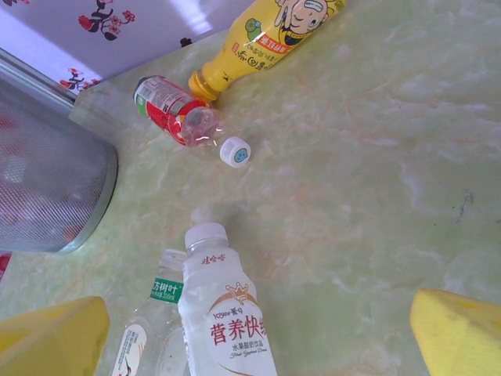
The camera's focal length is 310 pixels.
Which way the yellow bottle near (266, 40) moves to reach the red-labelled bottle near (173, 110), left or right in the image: left.
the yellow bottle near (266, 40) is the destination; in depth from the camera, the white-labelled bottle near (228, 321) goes farther
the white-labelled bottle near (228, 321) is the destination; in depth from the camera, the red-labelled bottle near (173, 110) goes closer
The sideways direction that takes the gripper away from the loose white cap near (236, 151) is right.
